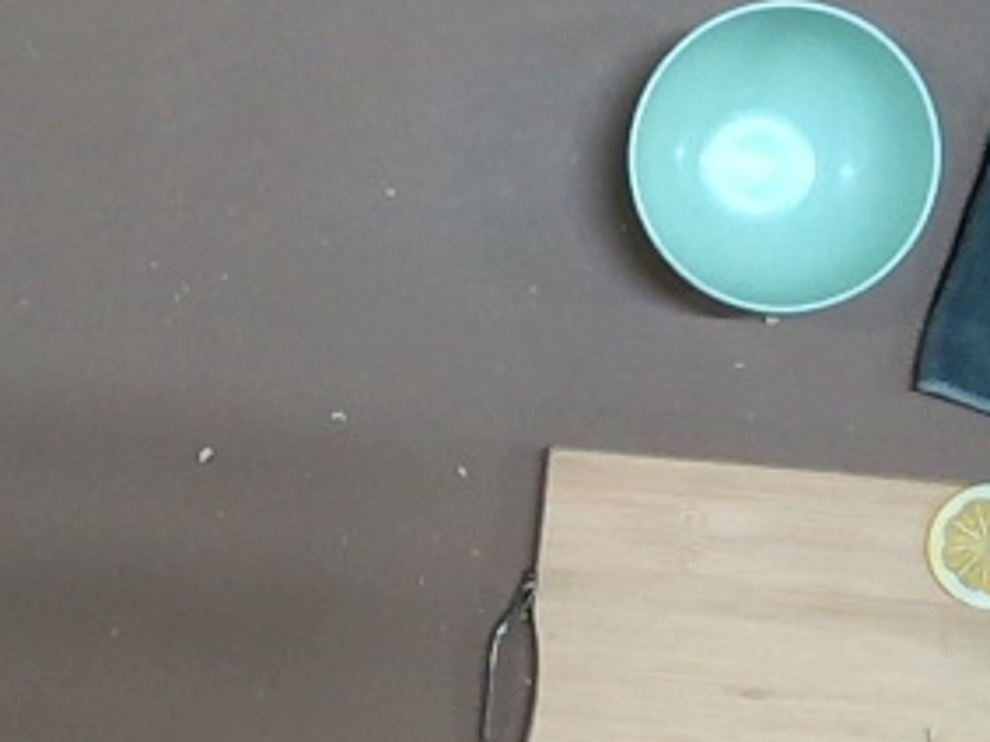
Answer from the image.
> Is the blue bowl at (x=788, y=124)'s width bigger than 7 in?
No
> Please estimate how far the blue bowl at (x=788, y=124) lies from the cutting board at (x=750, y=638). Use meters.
Around 0.237 m, point to point.
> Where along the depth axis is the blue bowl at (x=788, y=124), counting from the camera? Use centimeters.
Roughly 61.1 cm.
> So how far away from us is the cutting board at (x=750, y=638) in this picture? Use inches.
It's 24.8 in away.
